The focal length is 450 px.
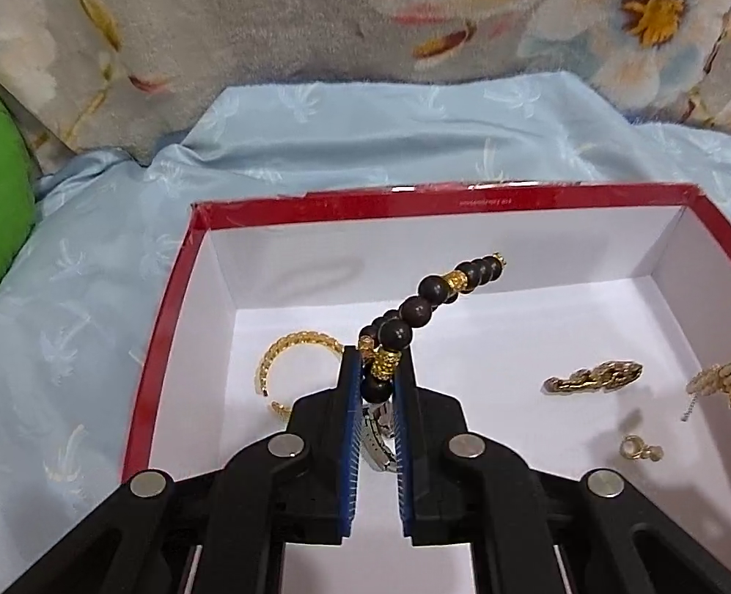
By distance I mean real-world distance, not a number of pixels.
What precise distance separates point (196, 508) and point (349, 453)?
0.030 meters

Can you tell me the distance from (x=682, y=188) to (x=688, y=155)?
0.537ft

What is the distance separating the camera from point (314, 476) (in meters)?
0.076

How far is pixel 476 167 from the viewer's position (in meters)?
0.331

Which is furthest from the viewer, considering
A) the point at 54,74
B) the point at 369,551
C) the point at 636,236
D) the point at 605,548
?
the point at 54,74

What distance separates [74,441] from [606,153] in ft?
1.447

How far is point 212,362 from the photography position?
0.785ft

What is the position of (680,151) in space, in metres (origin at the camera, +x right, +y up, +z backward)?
(0.312, 0.134, -0.350)

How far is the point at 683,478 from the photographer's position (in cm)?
20.5

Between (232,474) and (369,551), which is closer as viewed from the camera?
(232,474)

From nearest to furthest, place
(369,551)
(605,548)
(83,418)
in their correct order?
(605,548), (369,551), (83,418)

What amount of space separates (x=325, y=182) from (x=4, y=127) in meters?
0.327

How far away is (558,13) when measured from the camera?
29.2cm

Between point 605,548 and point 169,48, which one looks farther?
point 169,48

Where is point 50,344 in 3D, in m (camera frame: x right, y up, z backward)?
(-0.222, -0.041, -0.262)

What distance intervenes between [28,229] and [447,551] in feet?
1.425

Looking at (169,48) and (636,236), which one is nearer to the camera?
(636,236)

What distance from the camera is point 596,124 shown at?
0.328 meters

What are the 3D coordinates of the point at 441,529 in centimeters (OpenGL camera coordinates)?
(1.2, -3.9, -6.8)

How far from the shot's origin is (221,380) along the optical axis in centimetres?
25.2

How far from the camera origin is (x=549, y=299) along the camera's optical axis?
11.67 inches

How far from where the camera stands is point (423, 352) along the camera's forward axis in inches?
10.74

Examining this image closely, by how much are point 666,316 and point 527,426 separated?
148 mm
